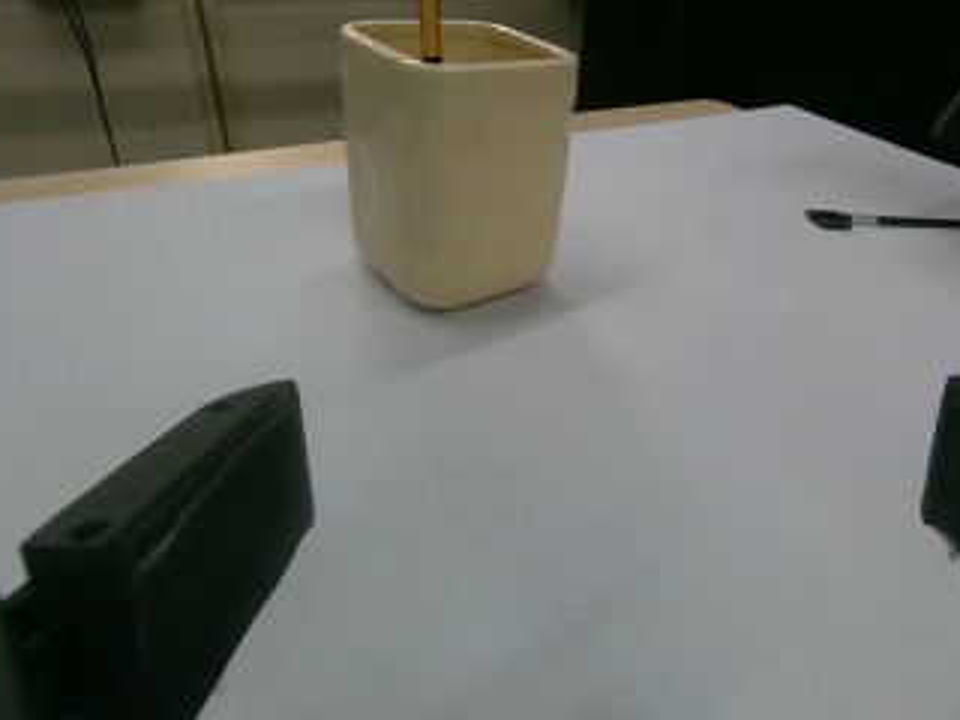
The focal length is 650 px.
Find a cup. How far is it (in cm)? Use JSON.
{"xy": [457, 127], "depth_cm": 24.8}
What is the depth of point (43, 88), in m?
1.131
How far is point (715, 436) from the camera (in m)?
0.257
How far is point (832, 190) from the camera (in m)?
0.496
